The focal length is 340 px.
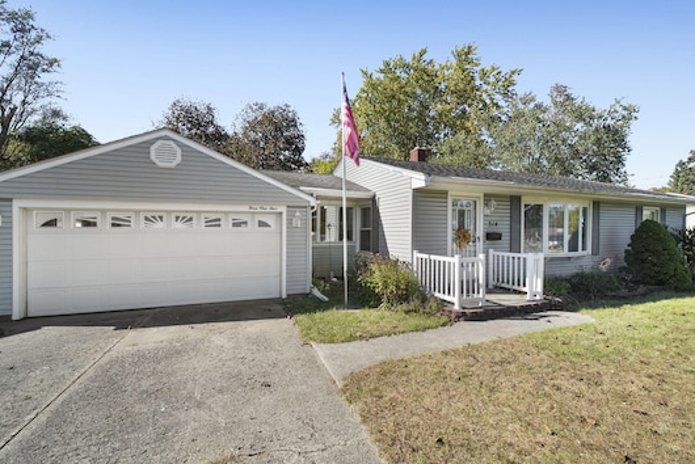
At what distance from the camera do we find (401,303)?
7.38m

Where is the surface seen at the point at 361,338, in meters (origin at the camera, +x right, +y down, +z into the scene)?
(0.23, 1.76, 5.61)

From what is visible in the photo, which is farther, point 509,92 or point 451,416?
point 509,92

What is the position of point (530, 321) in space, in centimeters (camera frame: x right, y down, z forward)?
(358, 176, 667)

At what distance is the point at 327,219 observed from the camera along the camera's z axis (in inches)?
451

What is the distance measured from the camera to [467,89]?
26.7 metres

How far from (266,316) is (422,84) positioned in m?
24.7

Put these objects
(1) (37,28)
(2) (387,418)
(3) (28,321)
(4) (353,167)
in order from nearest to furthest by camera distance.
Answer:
(2) (387,418)
(3) (28,321)
(4) (353,167)
(1) (37,28)

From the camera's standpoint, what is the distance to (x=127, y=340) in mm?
5519

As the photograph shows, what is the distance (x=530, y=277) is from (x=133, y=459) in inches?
306

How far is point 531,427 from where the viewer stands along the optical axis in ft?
10.0

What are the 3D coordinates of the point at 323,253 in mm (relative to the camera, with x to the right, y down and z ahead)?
(-791, 708, 11216)

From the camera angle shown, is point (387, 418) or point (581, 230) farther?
point (581, 230)

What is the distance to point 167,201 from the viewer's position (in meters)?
7.40

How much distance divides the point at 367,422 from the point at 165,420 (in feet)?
6.36

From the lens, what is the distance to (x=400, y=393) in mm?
3706

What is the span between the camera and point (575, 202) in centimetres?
1051

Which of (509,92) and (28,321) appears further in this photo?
(509,92)

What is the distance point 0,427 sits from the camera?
312cm

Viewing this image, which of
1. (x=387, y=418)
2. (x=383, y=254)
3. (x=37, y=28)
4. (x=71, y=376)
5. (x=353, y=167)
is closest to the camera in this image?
(x=387, y=418)

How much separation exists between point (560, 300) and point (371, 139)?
21256 millimetres

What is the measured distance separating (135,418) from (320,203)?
8.17m

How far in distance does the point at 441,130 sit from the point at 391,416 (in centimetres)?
2745
